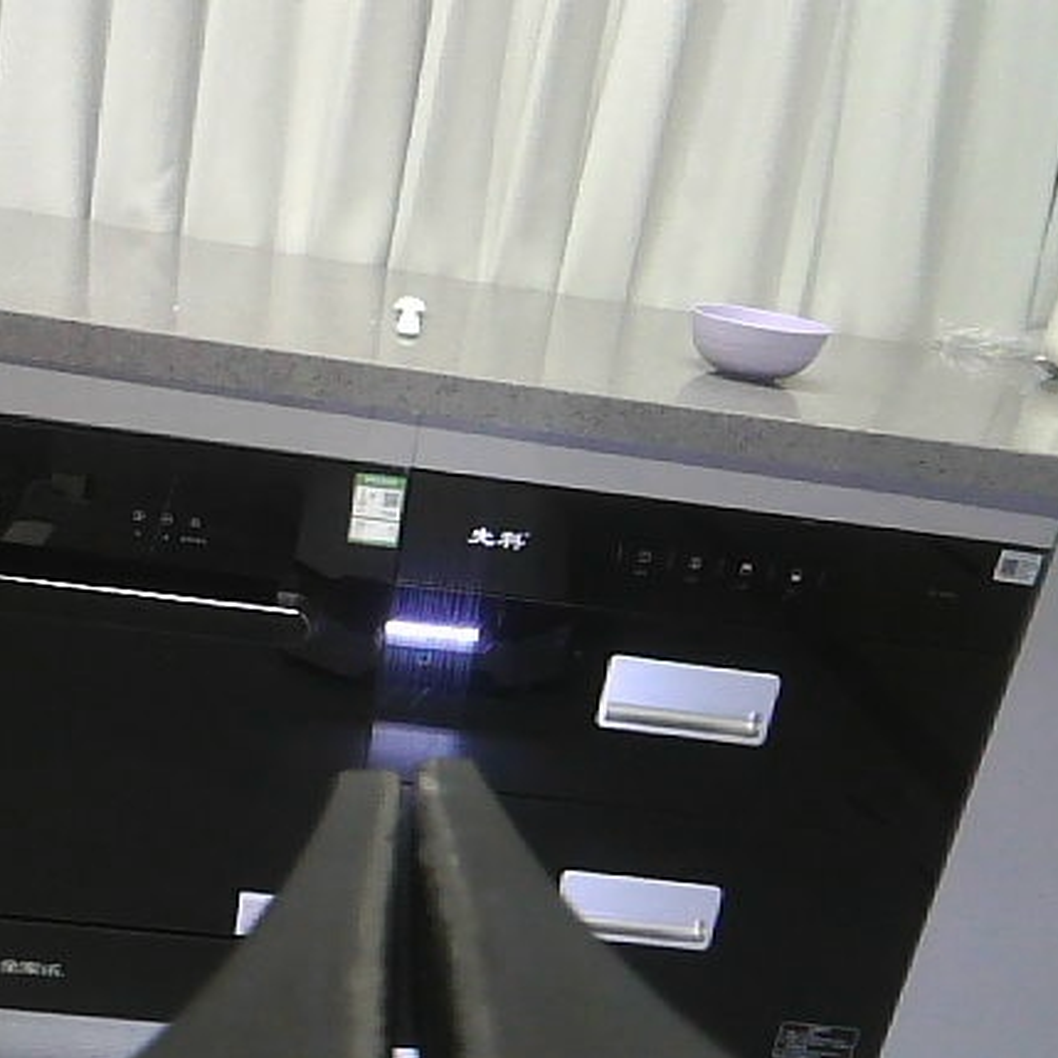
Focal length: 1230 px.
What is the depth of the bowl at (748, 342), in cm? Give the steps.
Physical span: about 11.5 cm
Edge pixels: (693, 333), (817, 354)
Span in pixels = sqrt((817 - 693)^2 + (354 - 333)^2) = 126 px
Distance from the camera = focal length * physical span / span in pixels = 1230 * 11.5 / 126 = 112.3 cm
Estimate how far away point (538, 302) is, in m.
1.521
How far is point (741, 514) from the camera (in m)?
1.087
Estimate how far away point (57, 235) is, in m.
1.420
